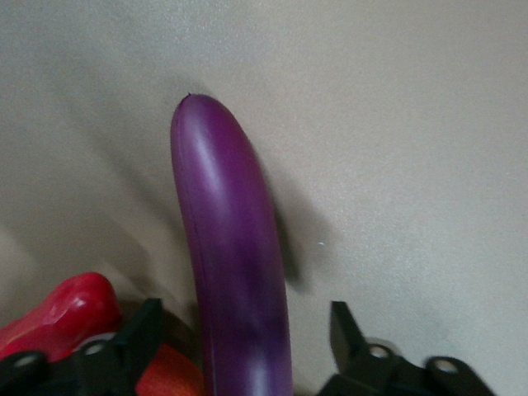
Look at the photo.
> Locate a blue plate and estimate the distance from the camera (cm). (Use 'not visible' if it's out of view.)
not visible
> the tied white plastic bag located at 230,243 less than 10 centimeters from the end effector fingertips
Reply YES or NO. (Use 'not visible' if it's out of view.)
not visible
> Is a long purple eggplant visible? Reply YES or NO.
YES
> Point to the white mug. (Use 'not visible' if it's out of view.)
not visible
